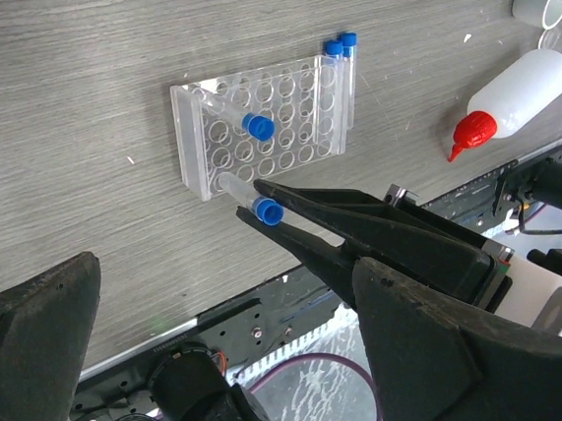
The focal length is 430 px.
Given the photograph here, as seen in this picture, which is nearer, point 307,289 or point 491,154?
point 307,289

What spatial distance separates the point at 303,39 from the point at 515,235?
0.59 meters

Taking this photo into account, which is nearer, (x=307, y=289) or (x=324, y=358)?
(x=307, y=289)

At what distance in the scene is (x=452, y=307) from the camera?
100 millimetres

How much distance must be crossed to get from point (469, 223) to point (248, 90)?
45.6 cm

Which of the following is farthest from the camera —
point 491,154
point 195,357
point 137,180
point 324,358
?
point 491,154

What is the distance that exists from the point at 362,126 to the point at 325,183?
0.06m

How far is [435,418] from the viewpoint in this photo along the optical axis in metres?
0.09

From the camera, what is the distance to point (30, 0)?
211 millimetres

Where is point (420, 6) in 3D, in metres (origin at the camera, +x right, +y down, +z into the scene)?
(0.124, -0.183, 0.395)

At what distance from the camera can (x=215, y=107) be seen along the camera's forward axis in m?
0.27

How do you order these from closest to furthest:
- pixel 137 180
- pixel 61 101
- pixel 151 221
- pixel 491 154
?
1. pixel 61 101
2. pixel 137 180
3. pixel 151 221
4. pixel 491 154

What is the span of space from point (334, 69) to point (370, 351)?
0.27m

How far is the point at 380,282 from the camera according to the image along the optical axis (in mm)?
125

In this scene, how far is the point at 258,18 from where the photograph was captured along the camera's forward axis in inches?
11.80

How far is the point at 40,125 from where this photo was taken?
0.24 m

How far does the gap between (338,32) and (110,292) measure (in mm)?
276

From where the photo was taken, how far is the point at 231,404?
30.7 cm

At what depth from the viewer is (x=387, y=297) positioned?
4.69 inches

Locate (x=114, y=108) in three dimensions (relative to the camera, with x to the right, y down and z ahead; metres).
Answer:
(-0.108, -0.066, 0.264)

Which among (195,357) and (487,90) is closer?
(195,357)

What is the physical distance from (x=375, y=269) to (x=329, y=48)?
0.26 meters

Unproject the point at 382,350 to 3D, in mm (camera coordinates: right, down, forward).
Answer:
(28, 39, 123)
